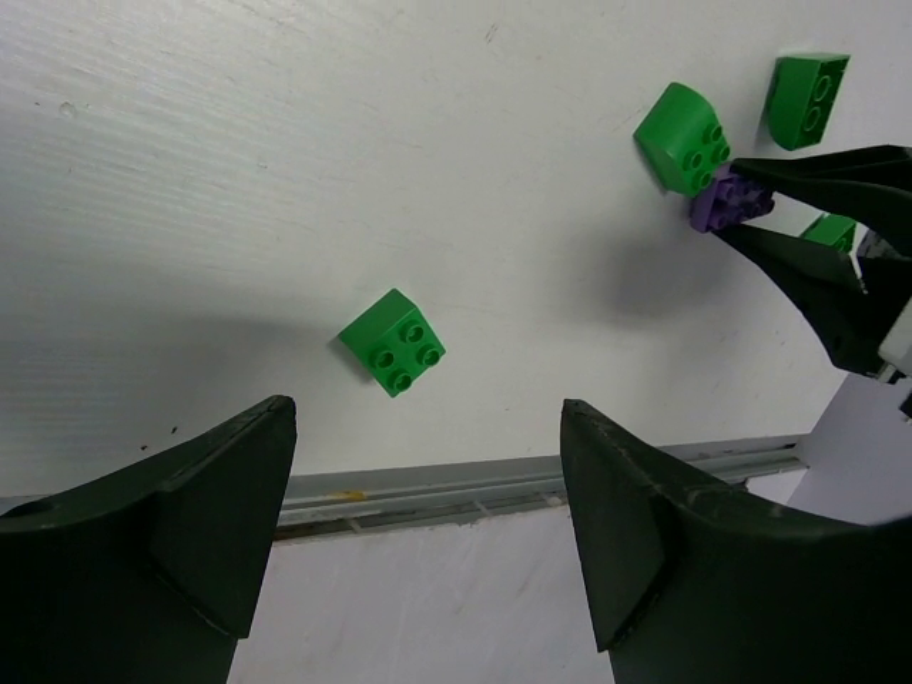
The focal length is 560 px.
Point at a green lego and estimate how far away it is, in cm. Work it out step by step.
Pixel: (391, 338)
Edges: (367, 310), (422, 372)
Apparent size = √((422 − 367)² + (372 − 310)²) = 83 px
Actual size ≈ 3.6 cm
Distance from the camera = focal length × actual size ÷ apparent size = 560 × 3.6 ÷ 83 = 24.3 cm
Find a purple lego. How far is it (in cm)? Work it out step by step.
Pixel: (733, 200)
Edges: (711, 231), (751, 181)
Apparent size = √((751 − 711)² + (231 − 181)²) = 64 px
Actual size ≈ 3.4 cm
Distance from the camera = focal length × actual size ÷ apparent size = 560 × 3.4 ÷ 64 = 29.8 cm
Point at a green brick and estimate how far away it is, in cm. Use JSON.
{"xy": [805, 79], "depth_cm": 30.2}
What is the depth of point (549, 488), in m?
0.400
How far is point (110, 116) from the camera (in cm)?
15.8
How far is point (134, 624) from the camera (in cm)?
7.5
